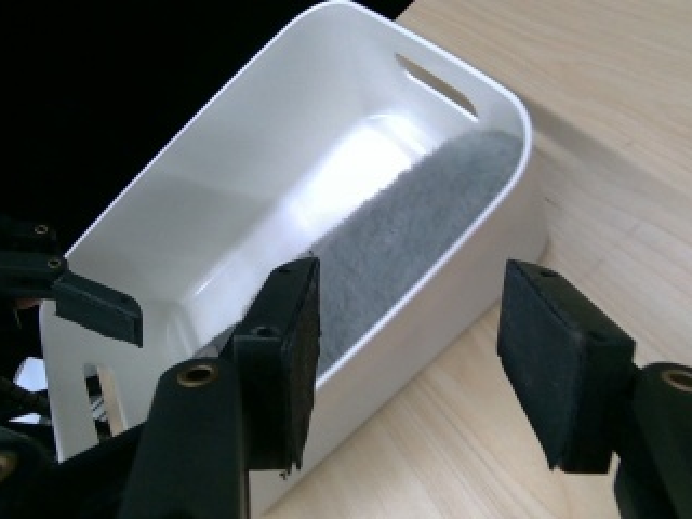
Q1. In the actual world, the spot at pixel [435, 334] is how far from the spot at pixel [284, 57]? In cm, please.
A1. 20.1

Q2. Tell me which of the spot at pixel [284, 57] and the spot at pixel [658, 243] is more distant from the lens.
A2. spot at pixel [284, 57]

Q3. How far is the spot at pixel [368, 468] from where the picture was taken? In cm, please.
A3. 25.8

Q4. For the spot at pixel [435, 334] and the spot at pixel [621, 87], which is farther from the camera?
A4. spot at pixel [621, 87]

